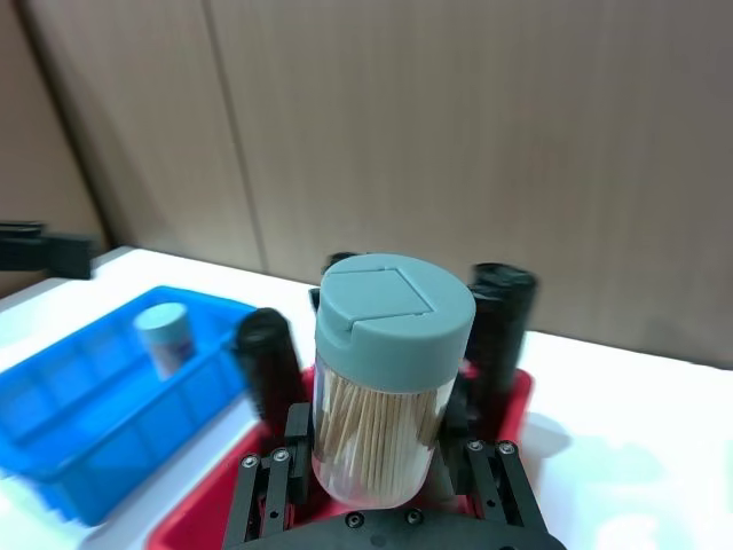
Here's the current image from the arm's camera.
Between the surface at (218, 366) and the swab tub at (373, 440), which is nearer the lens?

the swab tub at (373, 440)

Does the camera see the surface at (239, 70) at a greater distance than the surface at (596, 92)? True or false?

true

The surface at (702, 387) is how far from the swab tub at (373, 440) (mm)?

425 mm

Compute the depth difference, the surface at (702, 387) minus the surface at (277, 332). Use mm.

142 mm

